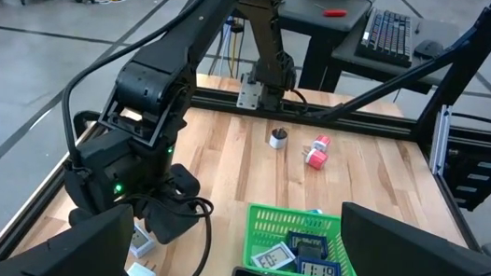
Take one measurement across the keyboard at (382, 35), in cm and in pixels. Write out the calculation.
Physical span ≈ 14.1 cm
Edge pixels: (364, 31), (411, 42)
Span in pixels = √((411 − 364)² + (42 − 31)²) = 48 px
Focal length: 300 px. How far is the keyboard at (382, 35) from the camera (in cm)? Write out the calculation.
Distance from the camera = focal length × physical span ÷ span in pixels = 300 × 14.1 ÷ 48 = 88.1 cm
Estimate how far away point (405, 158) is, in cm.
66.9
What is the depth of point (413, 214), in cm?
55.4
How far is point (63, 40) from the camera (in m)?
2.97
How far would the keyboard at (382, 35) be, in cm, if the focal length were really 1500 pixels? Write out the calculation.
Distance from the camera = focal length × physical span ÷ span in pixels = 1500 × 14.1 ÷ 48 = 440.6 cm
